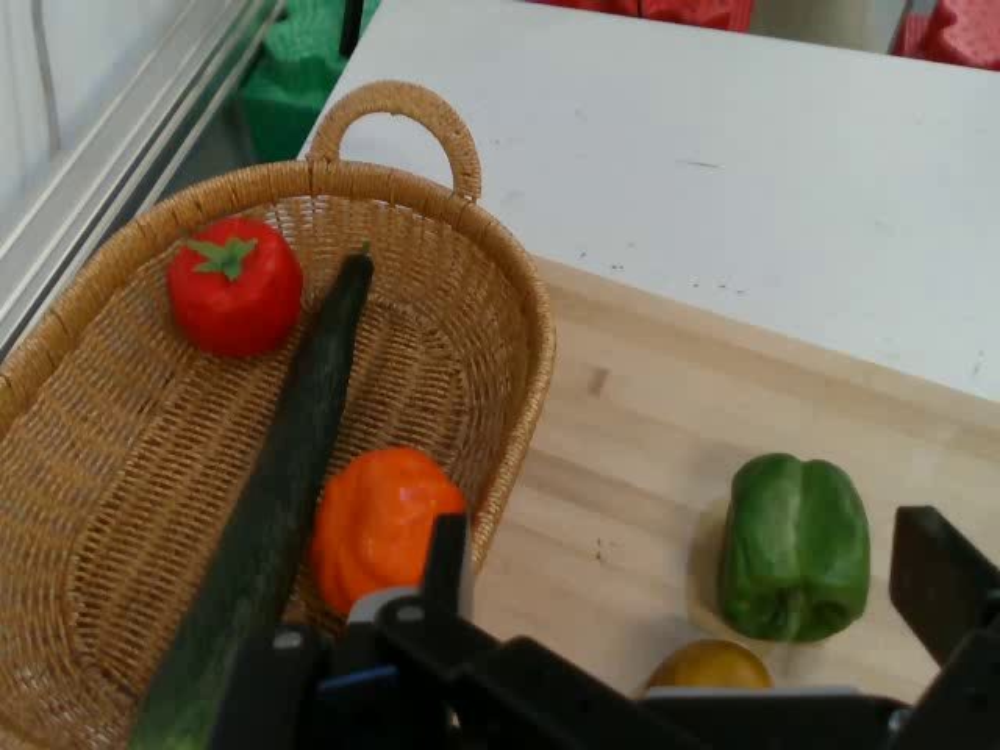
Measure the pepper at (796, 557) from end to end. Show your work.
Actual size ≈ 8.5 cm
Edges: (786, 640), (808, 462)
Size in pixels = √((808 − 786)² + (640 − 462)²) = 179 px
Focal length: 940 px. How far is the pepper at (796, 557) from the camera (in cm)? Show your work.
Distance = focal length × actual size ÷ size in pixels = 940 × 8.5 ÷ 179 = 44.6 cm
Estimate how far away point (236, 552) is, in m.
0.42
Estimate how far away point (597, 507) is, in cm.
51.6
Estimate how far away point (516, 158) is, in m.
0.69
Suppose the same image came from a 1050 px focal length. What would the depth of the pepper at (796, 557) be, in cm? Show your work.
Distance = focal length × actual size ÷ size in pixels = 1050 × 8.5 ÷ 179 = 49.9 cm
